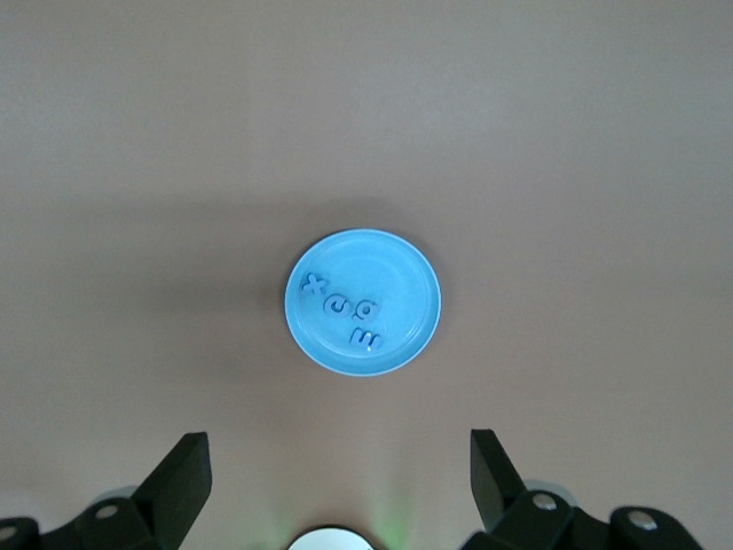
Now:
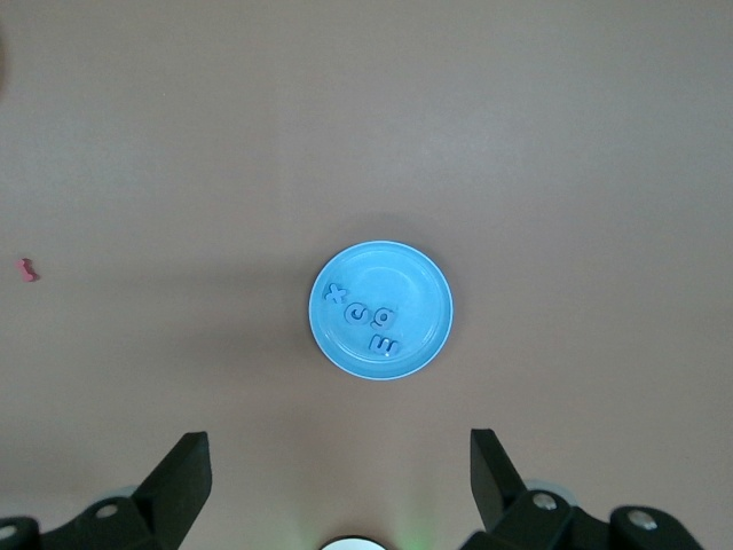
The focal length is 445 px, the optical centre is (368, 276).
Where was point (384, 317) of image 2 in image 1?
[366, 310]
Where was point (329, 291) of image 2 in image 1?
[307, 282]
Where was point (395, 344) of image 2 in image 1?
[378, 338]
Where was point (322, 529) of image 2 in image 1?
[297, 519]
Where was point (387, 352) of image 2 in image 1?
[369, 346]
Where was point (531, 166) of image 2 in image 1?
[533, 150]
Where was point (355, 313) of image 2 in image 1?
[335, 305]
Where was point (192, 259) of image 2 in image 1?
[153, 243]
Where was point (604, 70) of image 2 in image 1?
[620, 42]
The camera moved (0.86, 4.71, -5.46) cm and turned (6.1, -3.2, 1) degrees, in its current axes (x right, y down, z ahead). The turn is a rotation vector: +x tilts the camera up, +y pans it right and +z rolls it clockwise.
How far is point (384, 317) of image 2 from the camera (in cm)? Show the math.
Same point in image 1: (366, 310)
Lens distortion: small
Corrected for the turn = (366, 310) rotated by (-6.1, 3.2, -1) degrees = (392, 358)
Parallax in y = 358 − 317 = 41 px
Pixels from centre = 358 − 276 = 82 px
Depth = (focal length × move down − pixels from centre × move ahead) ÷ parallax = (445 × 4.71 − 82 × (-5.46)) ÷ 41 = (2095.95 − (-447.72)) ÷ 41 = 2543.67 ÷ 41 = 62.0 cm
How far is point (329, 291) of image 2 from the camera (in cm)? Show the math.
Same point in image 1: (307, 282)
Lens distortion: small
Corrected for the turn = (307, 282) rotated by (-6.1, 3.2, -1) degrees = (332, 330)
Parallax in y = 330 − 291 = 39 px
Pixels from centre = 330 − 276 = 54 px
Depth = (focal length × move down − pixels from centre × move ahead) ÷ parallax = (445 × 4.71 − 54 × (-5.46)) ÷ 39 = (2095.95 − (-294.84)) ÷ 39 = 2390.79 ÷ 39 = 61.3 cm
